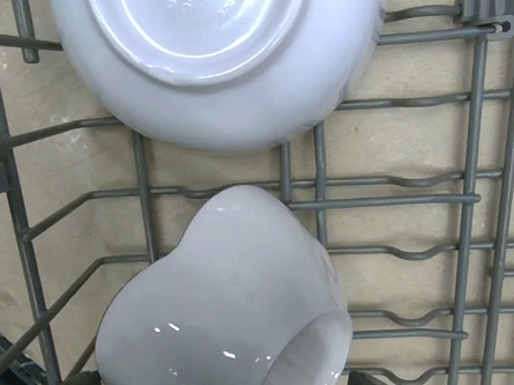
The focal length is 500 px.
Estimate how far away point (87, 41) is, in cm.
14.0
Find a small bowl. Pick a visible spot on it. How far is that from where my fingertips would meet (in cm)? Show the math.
Where the fingertips would meet: pixel (223, 381), depth ≈ 14.6 cm
Small bowl: pixel (221, 57), depth ≈ 13.1 cm
Ahead = object depth - fingertip depth = 13.1 - 14.6 = -1.5 cm
Right of the fingertips ≈ 0.0 cm
Down from the fingertips ≈ -8.8 cm
Total distance = √(ahead² + right² + down²) = √((-1.5)² + 0.0² + (-8.8)²) = 8.9 cm
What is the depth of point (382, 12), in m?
0.167
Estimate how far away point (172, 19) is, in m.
0.130
